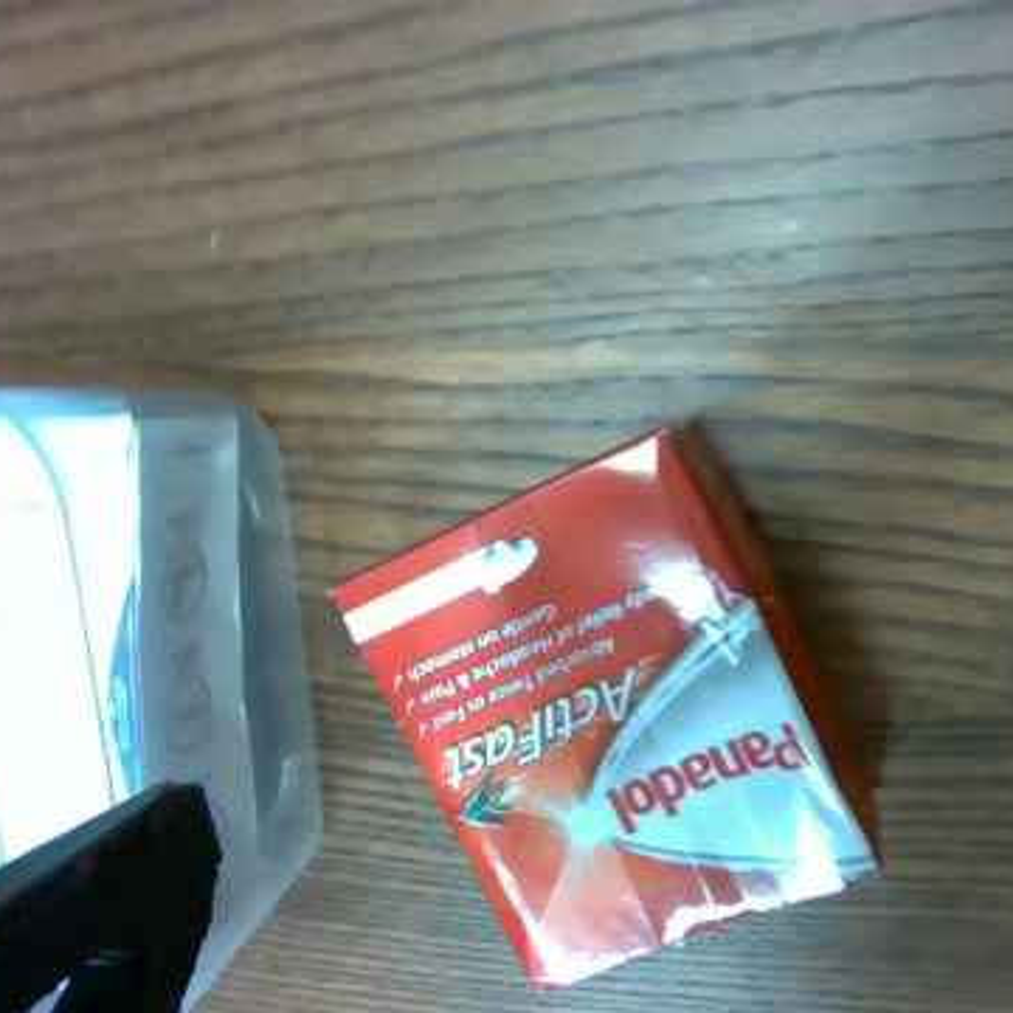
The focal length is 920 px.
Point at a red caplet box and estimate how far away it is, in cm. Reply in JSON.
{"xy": [586, 651], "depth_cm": 15.6}
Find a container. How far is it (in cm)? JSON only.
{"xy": [23, 657], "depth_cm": 15.9}
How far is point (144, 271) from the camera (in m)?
0.20
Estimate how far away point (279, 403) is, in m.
0.20
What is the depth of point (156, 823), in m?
0.09
